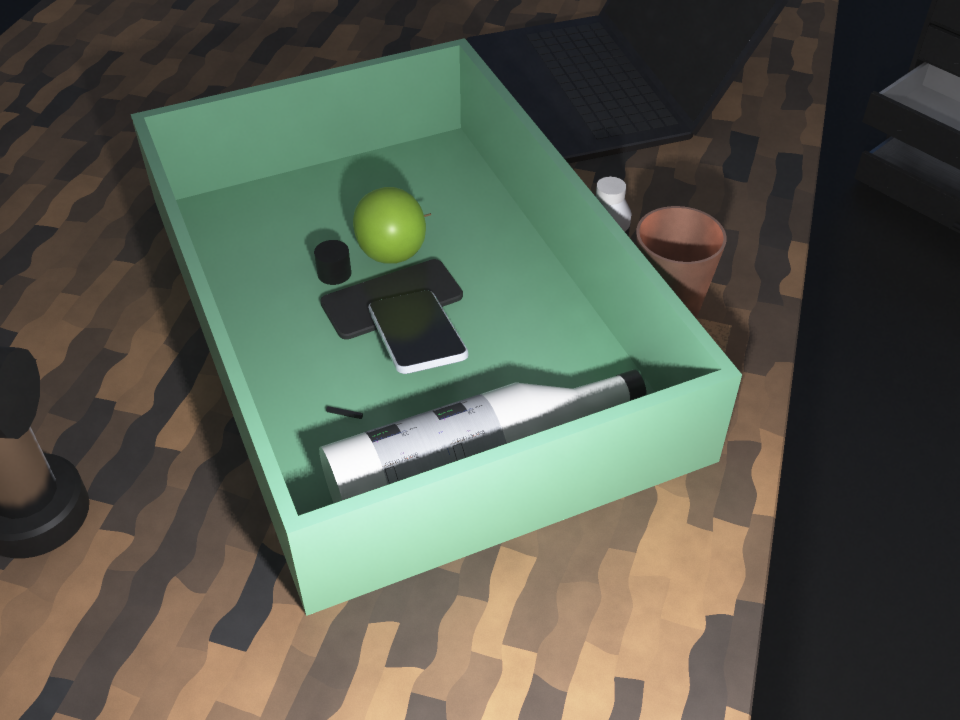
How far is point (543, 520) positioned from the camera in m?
0.930

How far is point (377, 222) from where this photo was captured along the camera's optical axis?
111.4 cm

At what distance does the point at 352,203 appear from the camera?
49.06 inches

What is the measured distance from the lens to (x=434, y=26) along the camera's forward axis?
1530 millimetres

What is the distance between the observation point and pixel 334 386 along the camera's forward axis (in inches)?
41.27

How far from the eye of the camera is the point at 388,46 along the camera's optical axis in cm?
149.3

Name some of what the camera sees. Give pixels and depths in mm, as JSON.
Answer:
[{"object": "phone", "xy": [404, 281], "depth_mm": 1141}, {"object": "laptop", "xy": [627, 70], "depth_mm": 1425}]

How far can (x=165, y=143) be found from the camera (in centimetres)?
119.5

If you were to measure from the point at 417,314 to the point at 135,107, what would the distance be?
1.884 feet

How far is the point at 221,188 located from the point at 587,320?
1.567ft

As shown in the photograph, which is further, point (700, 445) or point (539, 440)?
point (700, 445)

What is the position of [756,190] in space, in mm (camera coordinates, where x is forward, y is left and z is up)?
(1267, -331, 203)

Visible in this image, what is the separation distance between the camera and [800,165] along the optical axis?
1301 millimetres

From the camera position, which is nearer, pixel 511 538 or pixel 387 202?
pixel 511 538

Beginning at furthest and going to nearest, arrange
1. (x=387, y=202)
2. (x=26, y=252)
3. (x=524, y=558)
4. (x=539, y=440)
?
(x=26, y=252), (x=387, y=202), (x=524, y=558), (x=539, y=440)

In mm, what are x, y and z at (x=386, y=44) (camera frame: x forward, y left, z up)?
(1496, 132, 445)

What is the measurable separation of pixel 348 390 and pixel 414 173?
1.166 ft

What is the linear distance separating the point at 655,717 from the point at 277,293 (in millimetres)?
591
